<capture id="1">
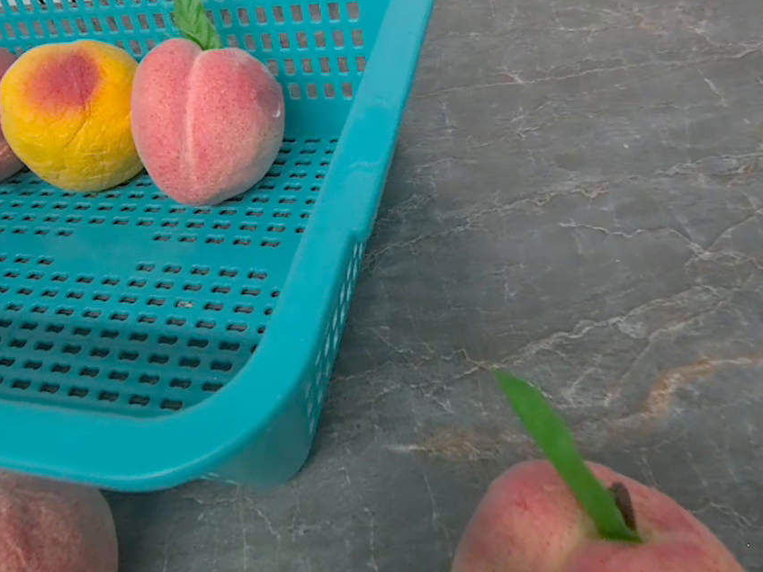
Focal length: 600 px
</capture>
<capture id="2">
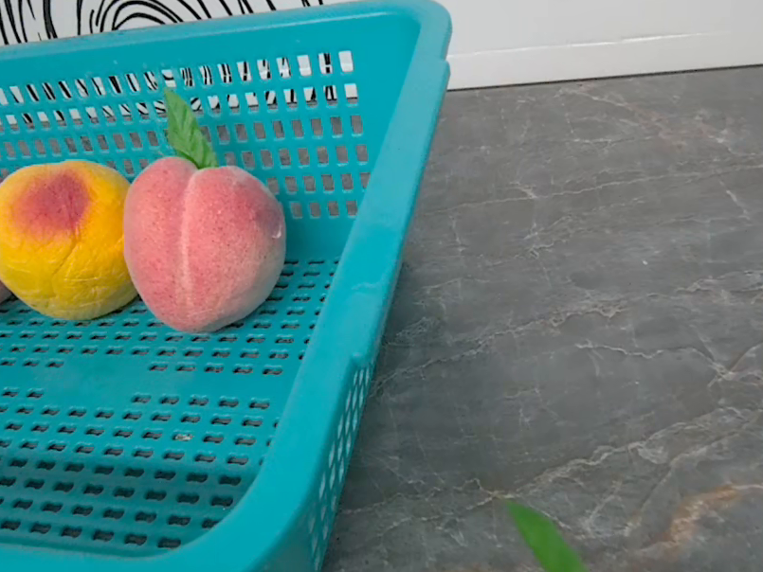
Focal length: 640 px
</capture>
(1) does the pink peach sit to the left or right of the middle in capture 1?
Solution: Left.
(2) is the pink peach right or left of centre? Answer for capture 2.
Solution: Left.
